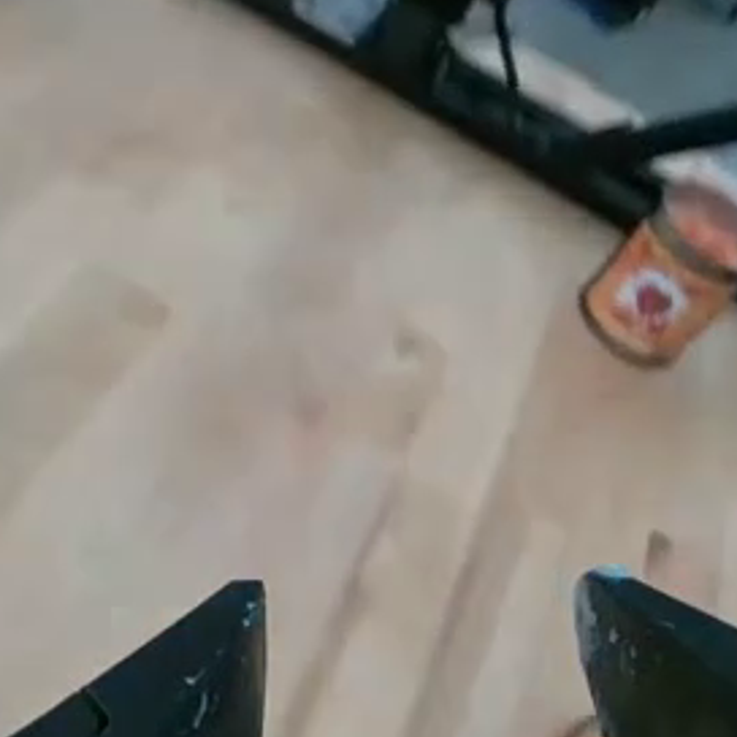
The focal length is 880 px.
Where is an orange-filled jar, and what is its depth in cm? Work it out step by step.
Position in the image: (662, 291)
Endpoints: (607, 344), (735, 205)
Size in pixels = √((735 - 607)² + (344 - 205)²) = 189 px
True size ≈ 11.2 cm
Distance from the camera = focal length × true size / size in pixels = 880 × 11.2 / 189 = 52.1 cm
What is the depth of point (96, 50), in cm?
54.2
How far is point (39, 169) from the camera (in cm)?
47.0
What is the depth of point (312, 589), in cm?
39.0
